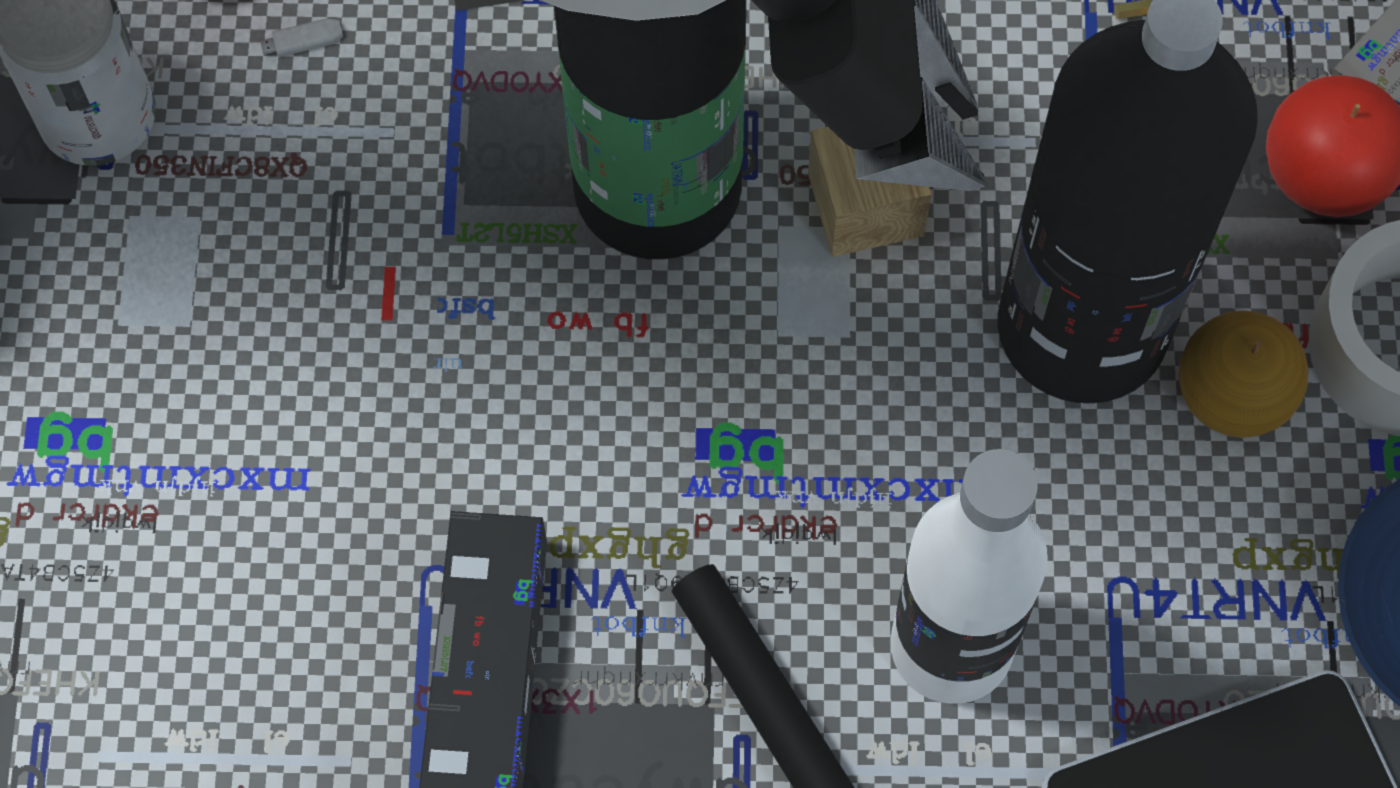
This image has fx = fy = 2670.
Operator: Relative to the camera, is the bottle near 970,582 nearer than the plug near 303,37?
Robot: Yes.
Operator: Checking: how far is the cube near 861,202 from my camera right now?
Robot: ~1.33 m.
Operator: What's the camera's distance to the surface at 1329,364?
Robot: ~1.33 m.
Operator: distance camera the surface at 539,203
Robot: ~1.38 m.
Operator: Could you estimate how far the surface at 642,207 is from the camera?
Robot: ~1.32 m.
